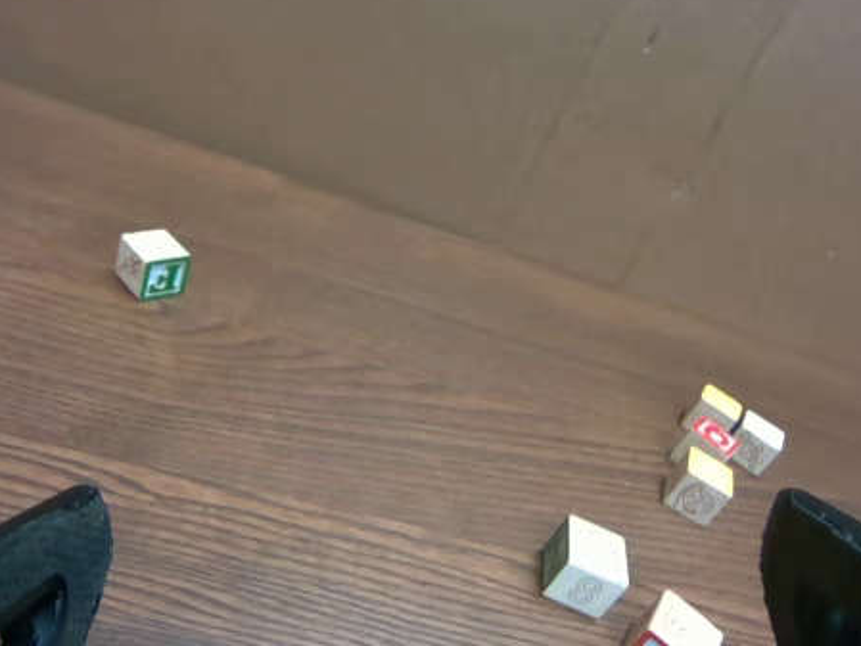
Should the TCP slide left or right to align with the pale block seen at x=760, y=436?
Answer:
right
if the hand moves 0.3m straight ahead, does it still fall short of the white block seen at x=700, y=480
Answer:
no
Give me the side offset to the white block seen at x=700, y=480, measured from the fingertips.
Answer:
right by 0.167m
How far in front of the end effector tip, along its axis, is the pale block seen at x=760, y=436?
Answer:
0.294m
